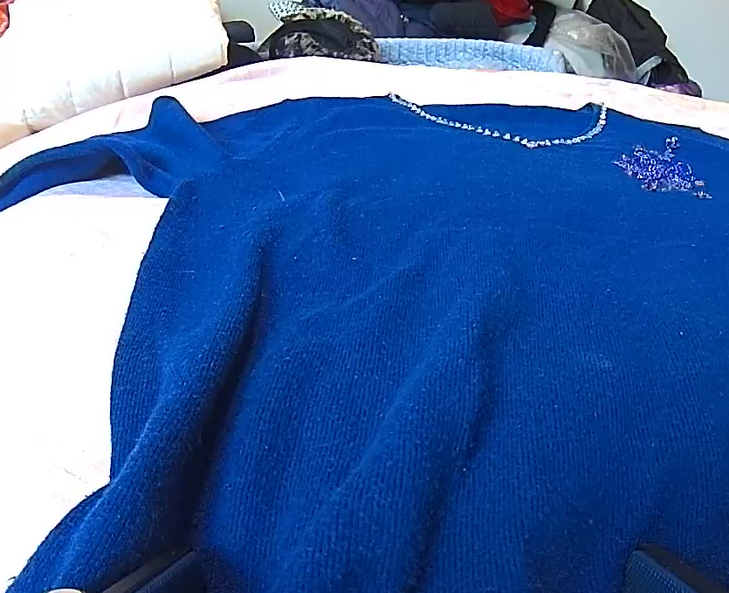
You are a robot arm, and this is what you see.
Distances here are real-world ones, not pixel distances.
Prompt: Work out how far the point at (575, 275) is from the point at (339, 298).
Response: Roughly 100 mm in a straight line.

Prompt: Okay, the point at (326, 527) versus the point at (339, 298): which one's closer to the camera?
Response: Should be the point at (326, 527).

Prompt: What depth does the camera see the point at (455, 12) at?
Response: Close to 1639 mm.

